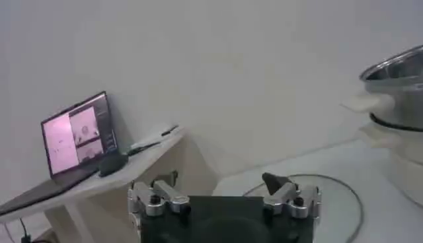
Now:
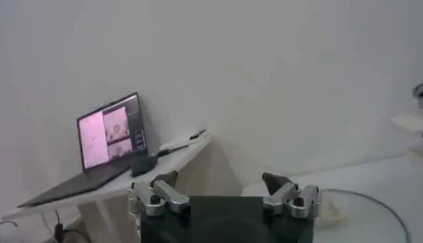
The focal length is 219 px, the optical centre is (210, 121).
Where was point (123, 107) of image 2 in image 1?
[91, 108]
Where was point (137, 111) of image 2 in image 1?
[106, 111]
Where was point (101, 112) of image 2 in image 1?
[67, 114]
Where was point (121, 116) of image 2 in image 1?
[89, 117]
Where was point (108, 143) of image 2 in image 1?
[77, 145]
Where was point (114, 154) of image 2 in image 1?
[83, 156]
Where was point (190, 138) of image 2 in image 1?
[162, 135]
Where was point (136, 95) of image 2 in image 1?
[104, 94]
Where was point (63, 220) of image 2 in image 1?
[30, 230]
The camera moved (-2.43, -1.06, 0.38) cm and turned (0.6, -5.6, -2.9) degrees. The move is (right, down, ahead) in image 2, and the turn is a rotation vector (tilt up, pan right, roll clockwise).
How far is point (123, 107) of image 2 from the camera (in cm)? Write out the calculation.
In image 1: (91, 108)
Lens distortion: small
Corrected for the turn = (91, 108) rotated by (-0.6, 5.6, 2.9) degrees = (118, 106)
Parallax in x = 118 - 123 = -5 px, too small to triangulate
Depth by eye ~ 89.9 cm
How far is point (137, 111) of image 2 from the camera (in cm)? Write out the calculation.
In image 1: (106, 111)
Lens distortion: small
Corrected for the turn = (106, 111) rotated by (-0.6, 5.6, 2.9) degrees = (132, 109)
Parallax in x = 132 - 137 = -5 px, too small to triangulate
Depth by eye ~ 86.8 cm
